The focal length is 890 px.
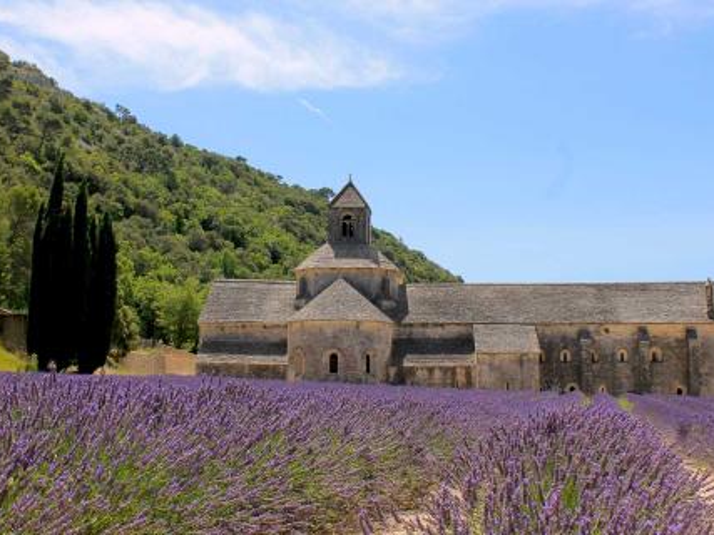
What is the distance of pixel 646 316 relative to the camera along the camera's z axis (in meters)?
39.8

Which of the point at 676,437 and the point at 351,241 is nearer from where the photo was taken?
the point at 676,437

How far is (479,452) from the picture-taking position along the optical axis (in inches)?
265

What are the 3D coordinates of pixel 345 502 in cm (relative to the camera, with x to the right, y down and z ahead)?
(-8, 168, 639)

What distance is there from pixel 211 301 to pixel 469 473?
35.1 meters

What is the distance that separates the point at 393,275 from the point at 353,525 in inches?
1344

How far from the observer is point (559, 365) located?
39.5 meters

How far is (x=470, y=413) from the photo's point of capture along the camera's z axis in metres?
13.1

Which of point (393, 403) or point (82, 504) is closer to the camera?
point (82, 504)

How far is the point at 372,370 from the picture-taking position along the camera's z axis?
35373 millimetres

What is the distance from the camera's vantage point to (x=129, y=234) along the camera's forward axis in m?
76.4

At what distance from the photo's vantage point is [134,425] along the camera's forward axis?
538 cm

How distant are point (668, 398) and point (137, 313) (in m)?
39.4

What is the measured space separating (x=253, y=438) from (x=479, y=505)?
1748 millimetres

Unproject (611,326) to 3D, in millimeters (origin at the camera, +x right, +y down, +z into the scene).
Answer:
(11188, 2616, 39694)

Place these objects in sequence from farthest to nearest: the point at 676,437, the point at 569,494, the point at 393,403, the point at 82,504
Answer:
1. the point at 676,437
2. the point at 393,403
3. the point at 569,494
4. the point at 82,504

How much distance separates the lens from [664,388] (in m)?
39.2

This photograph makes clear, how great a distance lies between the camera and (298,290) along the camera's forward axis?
40.1 metres

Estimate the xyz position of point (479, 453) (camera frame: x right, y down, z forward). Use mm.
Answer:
(886, 1355, 6523)

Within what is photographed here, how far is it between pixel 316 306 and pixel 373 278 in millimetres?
4639

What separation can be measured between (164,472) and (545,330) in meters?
36.4

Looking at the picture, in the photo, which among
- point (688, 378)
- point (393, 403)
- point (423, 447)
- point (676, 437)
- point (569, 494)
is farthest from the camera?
point (688, 378)

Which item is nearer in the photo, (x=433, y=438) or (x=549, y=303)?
(x=433, y=438)
